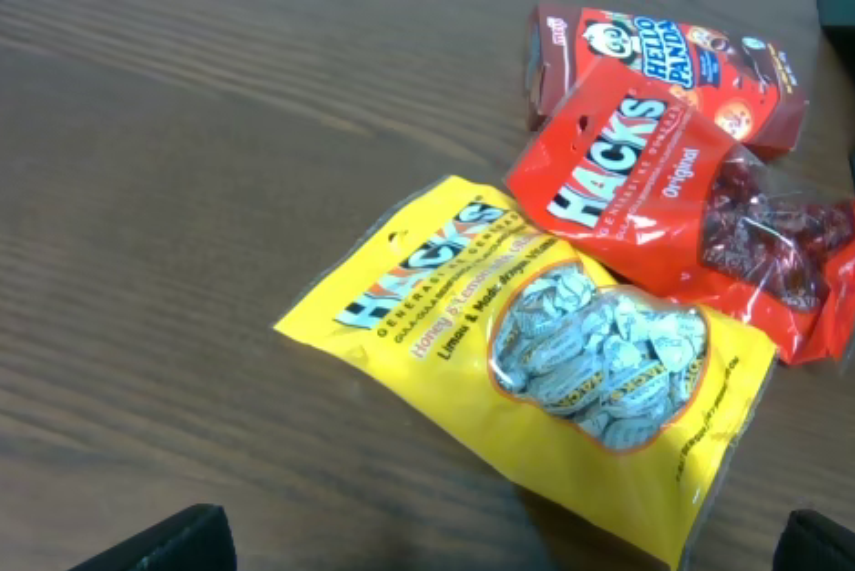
Q1. how much do we shift the wrist sideways to center the fingers on the yellow bag at column 591, row 384
A1. 1.2 in to the right

Q2. Robot, how far forward along the approach axis is the yellow bag at column 591, row 384 from your fingertips?
A2. 3.6 in

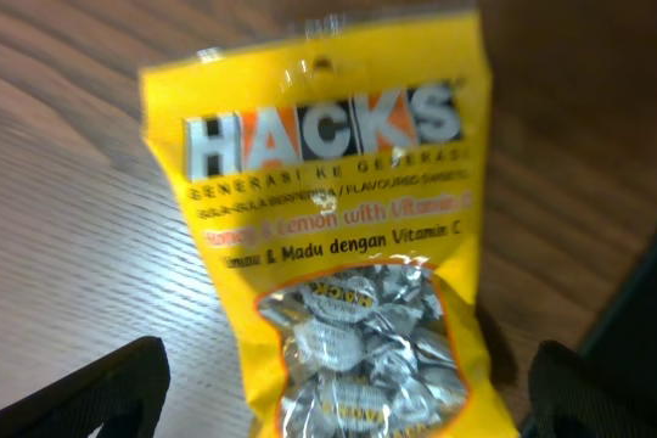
Q3. how much do we shift the wrist sideways to center the fingers on the yellow bag at column 314, row 134
A3. 0.3 in to the left

Q4. Robot, how far forward along the approach axis is the yellow bag at column 314, row 134 from your fingertips?
A4. 1.7 in

